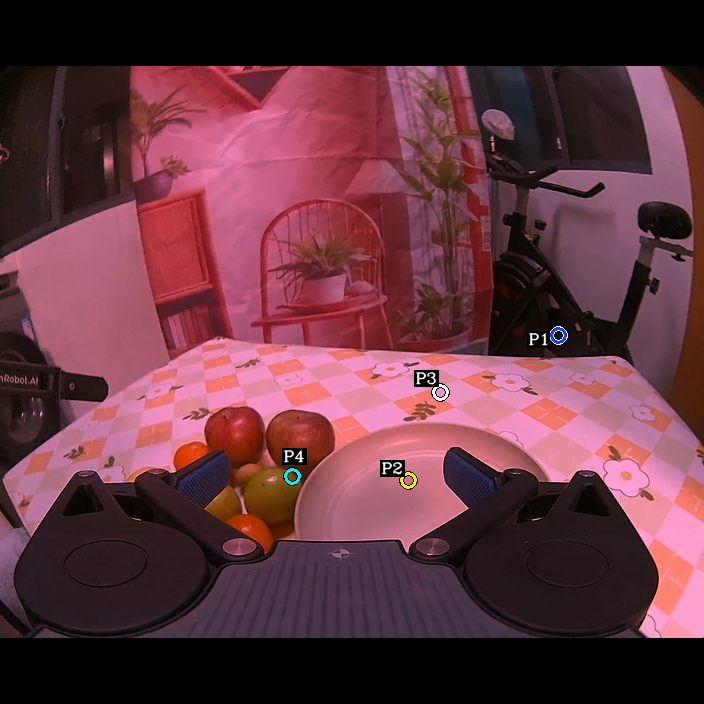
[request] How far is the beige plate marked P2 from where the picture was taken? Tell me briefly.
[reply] Somewhere near 27.1 cm.
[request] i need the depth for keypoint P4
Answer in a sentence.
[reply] The camera is 25.1 cm from keypoint P4.
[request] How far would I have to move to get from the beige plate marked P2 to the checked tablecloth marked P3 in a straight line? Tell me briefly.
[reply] Roughly 17.8 cm.
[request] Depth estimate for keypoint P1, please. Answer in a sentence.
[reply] It's 109.7 cm away.
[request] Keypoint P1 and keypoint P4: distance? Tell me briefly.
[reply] About 127.7 cm, straight-line.
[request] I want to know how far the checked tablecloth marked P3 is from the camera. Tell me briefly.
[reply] About 41.8 cm.
